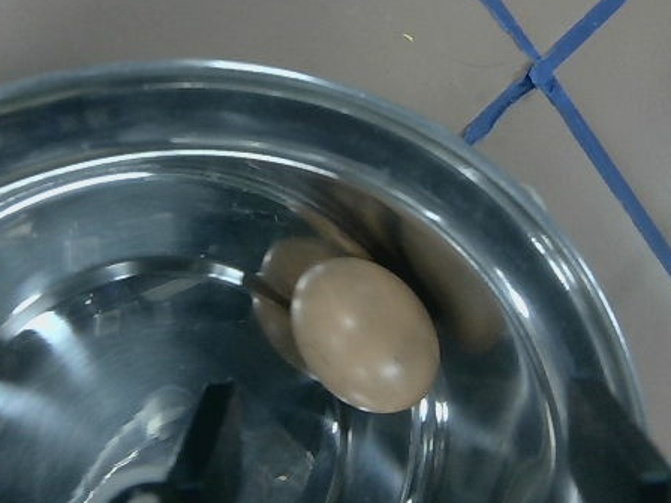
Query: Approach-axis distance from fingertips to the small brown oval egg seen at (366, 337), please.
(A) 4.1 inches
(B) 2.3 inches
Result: (B)
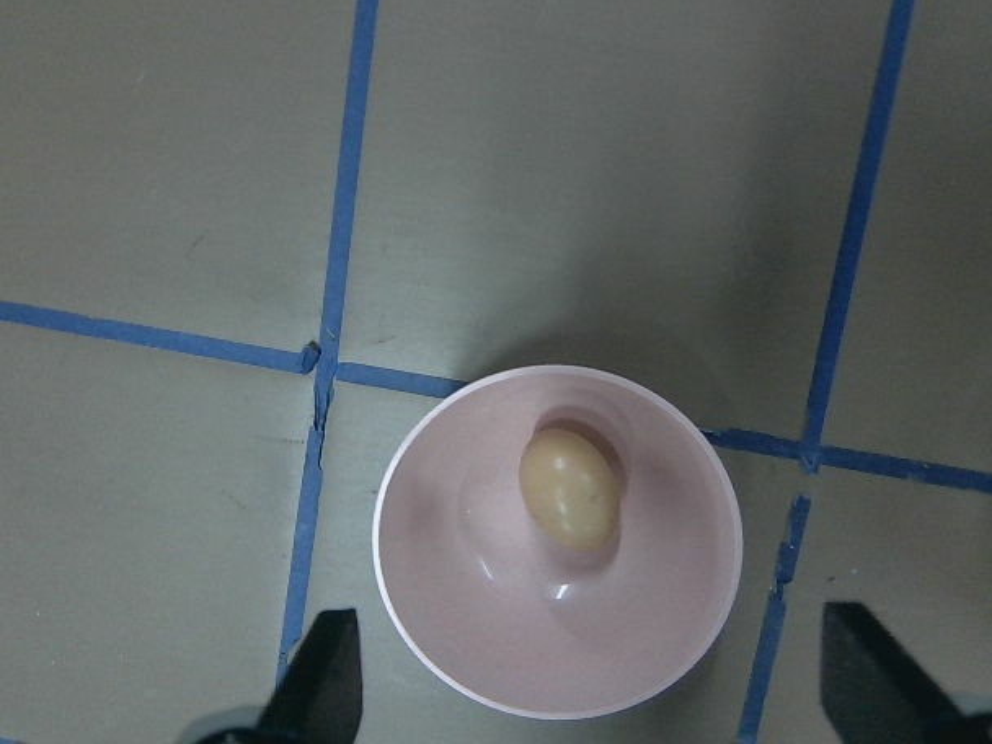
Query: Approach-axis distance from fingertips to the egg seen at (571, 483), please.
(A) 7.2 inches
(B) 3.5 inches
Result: (A)
